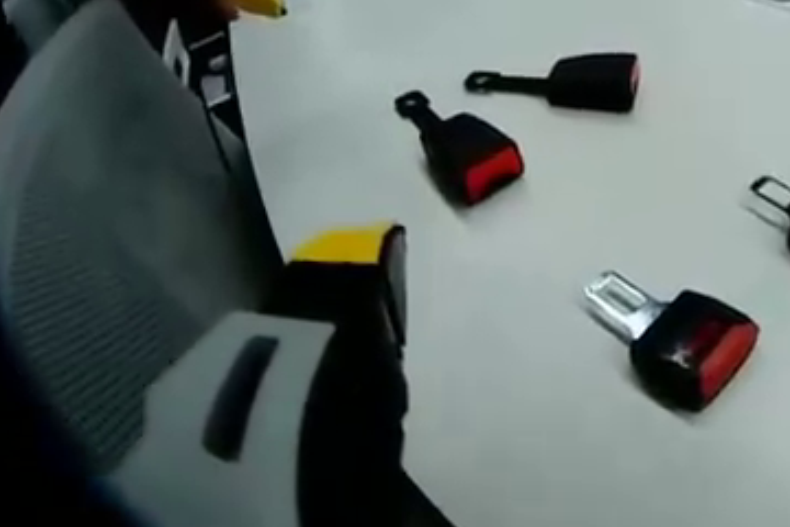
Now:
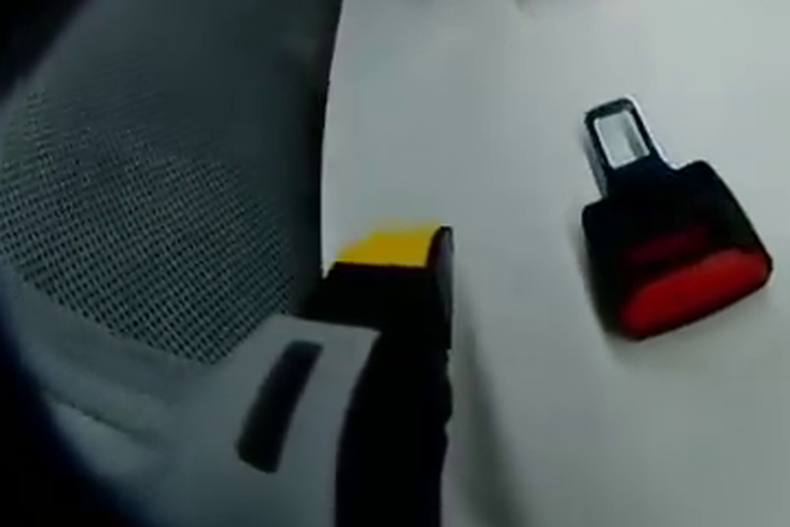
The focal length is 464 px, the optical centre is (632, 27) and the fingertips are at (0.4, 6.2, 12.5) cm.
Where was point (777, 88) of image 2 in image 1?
[692, 234]
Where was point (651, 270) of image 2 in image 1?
[696, 359]
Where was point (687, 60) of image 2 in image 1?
[622, 235]
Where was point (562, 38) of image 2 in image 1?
[517, 243]
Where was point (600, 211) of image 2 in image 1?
[644, 341]
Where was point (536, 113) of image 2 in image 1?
[530, 302]
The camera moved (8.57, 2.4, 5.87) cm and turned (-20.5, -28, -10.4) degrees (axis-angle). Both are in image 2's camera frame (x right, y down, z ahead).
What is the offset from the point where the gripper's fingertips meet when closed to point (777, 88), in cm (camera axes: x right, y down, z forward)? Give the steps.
Match in image 1: (692, 234)
Lens distortion: significant, but it mostly cancels in the depth
Corrected for the turn = (692, 234) rotated by (20.5, 28, 10.4) degrees = (911, 103)
Disparity in x = 911 - 777 = 134 px
Pixels from centre = 911 - 632 = 279 px
Depth = (focal length * move right - pixels from centre * move ahead) / disparity = (464 * 8.57 - 279 * 5.87) / 134 = (3976.48 - 1637.73) / 134 = 2338.75 / 134 = 17.5 cm
Right of the camera ~ 5.7 cm
Down from the camera ~ 2.4 cm
From the fingertips = (right, down, depth) - fingertips = (5.7, 2.4, 17.5) - (0.4, 6.2, 12.5) = (5.3, -3.8, 5.0) cm
Between the fingers? no
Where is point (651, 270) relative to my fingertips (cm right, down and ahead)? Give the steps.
Match in image 1: (696, 359)
Lens distortion: significant, but it mostly cancels in the depth
Corrected for the turn = (696, 359) rotated by (20.5, 28, 10.4) degrees = (878, 208)
Disparity in x = 878 - 651 = 227 px
Pixels from centre = 878 - 632 = 246 px
Depth = (focal length * move right - pixels from centre * move ahead) / disparity = (464 * 8.57 - 246 * 5.87) / 227 = (3976.48 - 1444.02) / 227 = 2532.46 / 227 = 11.2 cm
Right of the camera ~ 0.5 cm
Down from the camera ~ 6.5 cm
From the fingertips = (right, down, depth) - fingertips = (0.5, 6.5, 11.2) - (0.4, 6.2, 12.5) = (0.1, 0.3, -1.3) cm
Between the fingers? yes
